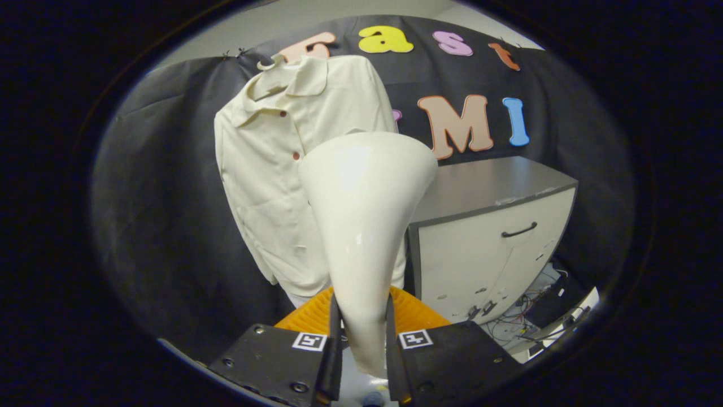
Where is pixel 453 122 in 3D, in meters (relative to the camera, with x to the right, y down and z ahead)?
(0.349, -0.393, 0.591)

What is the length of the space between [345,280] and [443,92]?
31.04 inches

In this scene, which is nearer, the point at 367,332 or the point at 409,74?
the point at 367,332

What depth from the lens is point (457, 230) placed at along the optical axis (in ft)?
0.98

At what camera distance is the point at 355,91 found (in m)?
0.25

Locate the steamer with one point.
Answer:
(364, 226)

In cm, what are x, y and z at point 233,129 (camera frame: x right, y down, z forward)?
(-27.1, -18.2, 26.0)

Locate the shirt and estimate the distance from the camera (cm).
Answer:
[265, 169], 29.5 cm

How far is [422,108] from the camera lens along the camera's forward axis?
57.8 centimetres

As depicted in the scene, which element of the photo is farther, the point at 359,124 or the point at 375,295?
the point at 359,124

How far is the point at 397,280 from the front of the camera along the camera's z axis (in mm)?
362

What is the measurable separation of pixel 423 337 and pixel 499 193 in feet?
1.22

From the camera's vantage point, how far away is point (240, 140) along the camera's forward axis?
0.887 ft

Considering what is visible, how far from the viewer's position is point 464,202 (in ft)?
1.02

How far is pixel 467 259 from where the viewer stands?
0.33 m

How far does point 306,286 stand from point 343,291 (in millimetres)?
381

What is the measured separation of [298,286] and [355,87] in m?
0.54

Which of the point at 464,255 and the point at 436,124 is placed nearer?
the point at 464,255

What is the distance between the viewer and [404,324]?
7.7 centimetres
